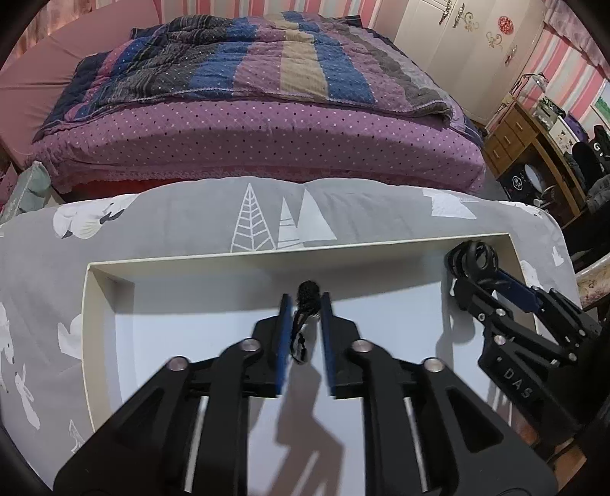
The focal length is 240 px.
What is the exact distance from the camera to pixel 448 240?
0.142 m

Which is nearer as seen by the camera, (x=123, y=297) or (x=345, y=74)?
(x=123, y=297)

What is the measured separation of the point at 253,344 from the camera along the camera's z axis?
0.074 m

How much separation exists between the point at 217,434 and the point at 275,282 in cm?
10.4

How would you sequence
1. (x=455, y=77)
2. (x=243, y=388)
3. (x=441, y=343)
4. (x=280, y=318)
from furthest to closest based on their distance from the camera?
1. (x=455, y=77)
2. (x=441, y=343)
3. (x=280, y=318)
4. (x=243, y=388)

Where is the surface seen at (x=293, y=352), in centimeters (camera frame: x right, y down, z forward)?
(-0.6, 6.0, 12.1)

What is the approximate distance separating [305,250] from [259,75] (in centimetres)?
79.4

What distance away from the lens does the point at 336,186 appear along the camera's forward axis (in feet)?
0.620

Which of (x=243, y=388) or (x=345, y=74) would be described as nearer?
(x=243, y=388)

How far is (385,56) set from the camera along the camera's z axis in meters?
0.954

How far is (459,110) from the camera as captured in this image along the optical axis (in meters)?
0.784

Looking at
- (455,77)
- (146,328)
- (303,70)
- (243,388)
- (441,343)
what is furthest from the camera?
(455,77)

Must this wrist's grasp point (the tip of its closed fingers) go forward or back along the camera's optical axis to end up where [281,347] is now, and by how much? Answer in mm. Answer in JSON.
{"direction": "back", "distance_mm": 53}

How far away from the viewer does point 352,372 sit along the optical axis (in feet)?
0.217

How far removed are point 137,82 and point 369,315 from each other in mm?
1065

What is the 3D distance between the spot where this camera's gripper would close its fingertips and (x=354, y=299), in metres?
0.035

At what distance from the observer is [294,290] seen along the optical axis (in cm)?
14.1

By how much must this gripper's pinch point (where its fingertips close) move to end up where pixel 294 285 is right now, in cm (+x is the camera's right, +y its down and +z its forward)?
(-0.6, -0.9, 1.1)

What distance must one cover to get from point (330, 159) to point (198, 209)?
0.688 m

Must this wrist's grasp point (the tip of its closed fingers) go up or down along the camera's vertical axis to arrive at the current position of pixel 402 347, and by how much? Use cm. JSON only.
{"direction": "down", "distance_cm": 3.4}

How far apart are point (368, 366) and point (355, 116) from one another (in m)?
0.784

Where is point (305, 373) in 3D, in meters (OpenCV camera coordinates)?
(0.001, 0.075, 0.122)

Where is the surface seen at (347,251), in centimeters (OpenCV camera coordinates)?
(2.3, 0.4, 12.6)

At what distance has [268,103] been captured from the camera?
64.6 centimetres

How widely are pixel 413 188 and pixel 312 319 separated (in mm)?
160

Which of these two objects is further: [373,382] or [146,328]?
[146,328]

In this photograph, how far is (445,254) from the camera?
0.536 feet
